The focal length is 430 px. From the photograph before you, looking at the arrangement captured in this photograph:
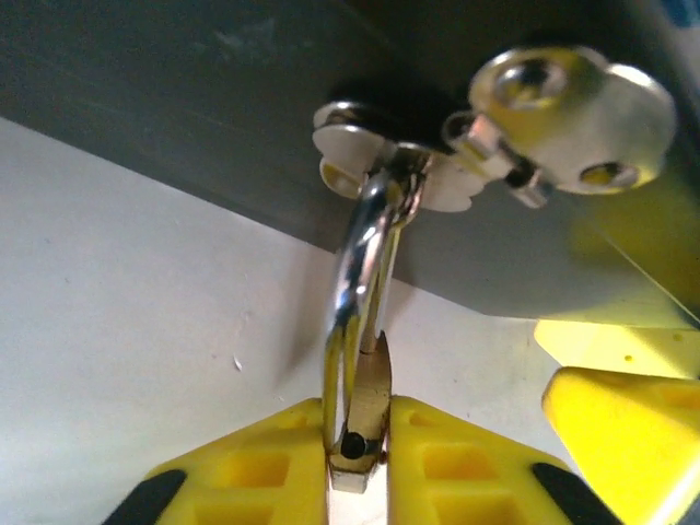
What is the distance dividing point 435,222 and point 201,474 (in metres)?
0.060

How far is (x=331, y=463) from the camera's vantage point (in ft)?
0.259

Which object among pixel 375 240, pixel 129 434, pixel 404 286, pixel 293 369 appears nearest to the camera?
pixel 375 240

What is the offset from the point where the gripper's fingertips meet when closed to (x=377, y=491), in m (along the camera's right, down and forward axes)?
(0.006, 0.034, 0.034)

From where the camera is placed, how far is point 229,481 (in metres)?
0.065

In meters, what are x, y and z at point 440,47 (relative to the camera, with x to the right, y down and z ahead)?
(0.009, -0.021, 0.043)

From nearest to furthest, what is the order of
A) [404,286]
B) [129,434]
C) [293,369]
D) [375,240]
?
1. [375,240]
2. [129,434]
3. [293,369]
4. [404,286]

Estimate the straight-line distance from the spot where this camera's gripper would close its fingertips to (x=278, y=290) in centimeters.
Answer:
3.6

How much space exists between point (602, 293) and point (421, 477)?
7.4 cm

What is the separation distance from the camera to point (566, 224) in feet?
0.252

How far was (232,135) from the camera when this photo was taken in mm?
68

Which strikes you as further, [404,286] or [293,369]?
[404,286]

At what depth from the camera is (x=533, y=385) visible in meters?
0.187

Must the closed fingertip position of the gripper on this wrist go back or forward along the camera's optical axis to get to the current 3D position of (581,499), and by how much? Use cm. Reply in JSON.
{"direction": "back", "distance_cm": 3.8}

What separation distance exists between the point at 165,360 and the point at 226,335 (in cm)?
1.4

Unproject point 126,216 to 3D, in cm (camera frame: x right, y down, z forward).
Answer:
(-4.5, -0.9, 8.5)

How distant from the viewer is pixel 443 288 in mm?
135

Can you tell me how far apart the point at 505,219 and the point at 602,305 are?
61 millimetres

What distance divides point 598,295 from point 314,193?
0.260 feet

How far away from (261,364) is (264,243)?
29 mm

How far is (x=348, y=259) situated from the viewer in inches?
2.42

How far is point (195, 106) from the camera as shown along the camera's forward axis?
0.204ft

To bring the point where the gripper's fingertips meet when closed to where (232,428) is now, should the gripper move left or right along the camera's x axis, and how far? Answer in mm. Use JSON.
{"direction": "left", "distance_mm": 29}

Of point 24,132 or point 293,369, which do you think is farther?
point 293,369

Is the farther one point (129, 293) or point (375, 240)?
point (129, 293)

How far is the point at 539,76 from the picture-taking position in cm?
4.3

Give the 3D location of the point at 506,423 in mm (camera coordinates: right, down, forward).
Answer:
(63, 66, 173)
